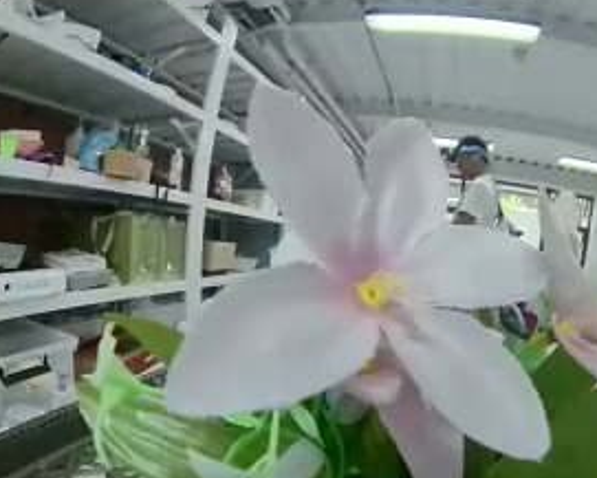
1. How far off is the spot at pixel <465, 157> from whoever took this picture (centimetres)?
Around 167 cm.
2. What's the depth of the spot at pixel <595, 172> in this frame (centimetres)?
The camera is 360 cm from the spot at pixel <595, 172>.
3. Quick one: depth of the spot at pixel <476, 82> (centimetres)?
It's roughly 333 cm from the lens.
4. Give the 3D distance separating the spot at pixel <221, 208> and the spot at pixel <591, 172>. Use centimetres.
Roughly 487 cm.
